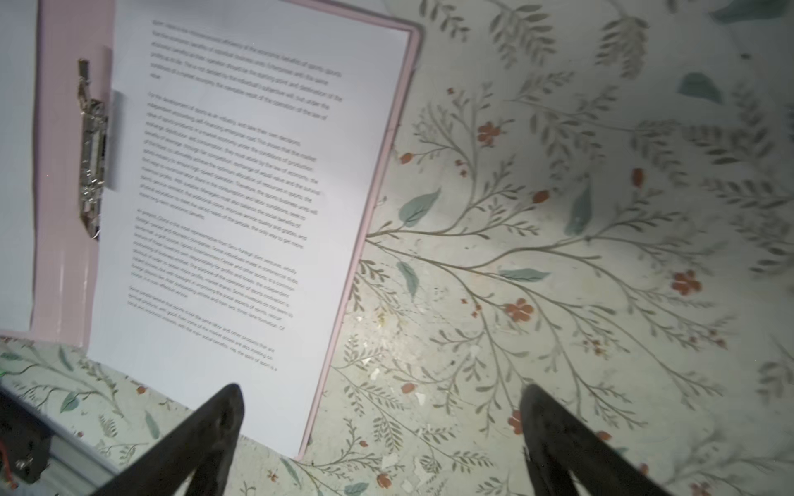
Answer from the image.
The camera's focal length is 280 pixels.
Q: To lose sight of the pale pink folder at (64,279) as quickly as possible by panning, which way should the camera go, left or right? Return JSON.
A: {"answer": "right"}
Q: Is the statement 'the pale pink folder at (64,279) is to the right of the gripper, as the camera sees it' true or false? Return JSON.
A: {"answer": "false"}
Q: Which way should the gripper drift, right or left, to steer clear of the metal clip at (92,150)? Return JSON.
A: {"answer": "right"}
